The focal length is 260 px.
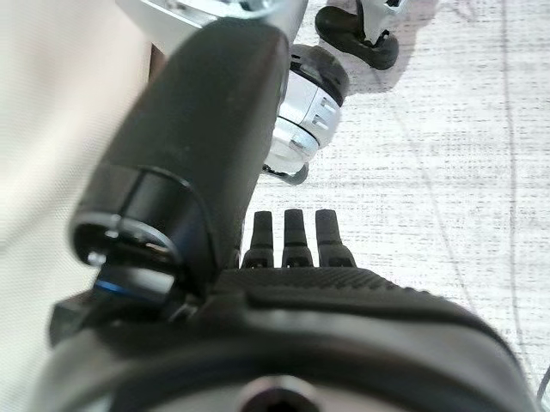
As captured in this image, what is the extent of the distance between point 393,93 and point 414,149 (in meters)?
0.128

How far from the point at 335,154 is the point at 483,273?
1.246ft

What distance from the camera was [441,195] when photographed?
21.31 inches

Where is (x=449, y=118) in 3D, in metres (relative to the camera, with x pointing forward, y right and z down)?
(0.538, 0.400, -0.177)

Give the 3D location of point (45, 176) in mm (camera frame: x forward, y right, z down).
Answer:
(278, -222, -30)

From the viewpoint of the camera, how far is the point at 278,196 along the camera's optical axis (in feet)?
1.976

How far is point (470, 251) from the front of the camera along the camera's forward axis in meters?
0.531

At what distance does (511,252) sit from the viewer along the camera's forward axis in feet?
1.691

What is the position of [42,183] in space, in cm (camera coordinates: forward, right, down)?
(27.7, -22.5, -2.2)

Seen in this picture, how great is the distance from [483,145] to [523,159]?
3.10 inches

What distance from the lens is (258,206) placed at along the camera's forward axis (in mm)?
611

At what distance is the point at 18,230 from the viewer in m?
0.268

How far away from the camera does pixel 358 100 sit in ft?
1.874

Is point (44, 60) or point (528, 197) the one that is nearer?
point (44, 60)

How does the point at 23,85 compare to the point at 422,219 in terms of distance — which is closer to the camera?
the point at 23,85

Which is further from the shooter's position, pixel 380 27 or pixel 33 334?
pixel 380 27

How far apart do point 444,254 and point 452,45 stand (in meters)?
0.433

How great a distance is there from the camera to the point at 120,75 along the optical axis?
32.8 cm

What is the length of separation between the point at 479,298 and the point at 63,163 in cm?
74.5

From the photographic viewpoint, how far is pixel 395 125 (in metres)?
0.557

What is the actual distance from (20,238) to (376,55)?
649 millimetres
